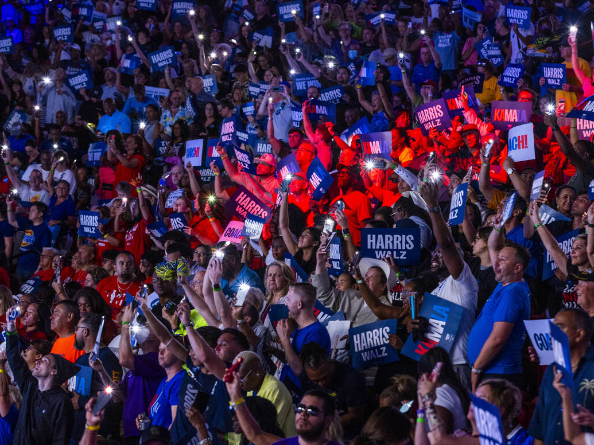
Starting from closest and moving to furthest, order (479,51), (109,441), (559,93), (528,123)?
1. (109,441)
2. (528,123)
3. (559,93)
4. (479,51)

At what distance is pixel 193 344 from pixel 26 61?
2137 cm

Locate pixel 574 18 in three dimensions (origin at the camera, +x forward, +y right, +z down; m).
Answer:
(22.06, 3.74, -2.75)

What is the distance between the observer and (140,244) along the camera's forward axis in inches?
725

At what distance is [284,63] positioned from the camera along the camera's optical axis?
2581cm

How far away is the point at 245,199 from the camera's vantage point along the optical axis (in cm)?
1641

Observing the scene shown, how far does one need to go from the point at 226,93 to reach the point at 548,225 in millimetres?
12687

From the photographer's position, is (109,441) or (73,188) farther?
(73,188)

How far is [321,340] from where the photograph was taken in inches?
412

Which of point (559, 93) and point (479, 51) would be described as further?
point (479, 51)

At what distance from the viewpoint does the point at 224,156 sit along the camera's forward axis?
62.8 ft

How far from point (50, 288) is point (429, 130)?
453cm

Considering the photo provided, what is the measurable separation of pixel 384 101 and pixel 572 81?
2658 mm

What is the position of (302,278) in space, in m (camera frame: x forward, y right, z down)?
(13.22, 0.04, 0.46)

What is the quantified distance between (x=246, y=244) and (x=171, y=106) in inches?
338

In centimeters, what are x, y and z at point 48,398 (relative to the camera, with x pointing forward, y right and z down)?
(1025, -156, 110)

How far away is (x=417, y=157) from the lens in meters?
18.3

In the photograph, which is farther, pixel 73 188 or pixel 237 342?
pixel 73 188

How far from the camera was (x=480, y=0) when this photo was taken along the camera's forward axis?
81.1 ft

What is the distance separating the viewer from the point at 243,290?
11930mm

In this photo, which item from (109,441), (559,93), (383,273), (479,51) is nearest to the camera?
(109,441)

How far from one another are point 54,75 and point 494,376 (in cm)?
1934

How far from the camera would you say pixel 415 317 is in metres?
10.9
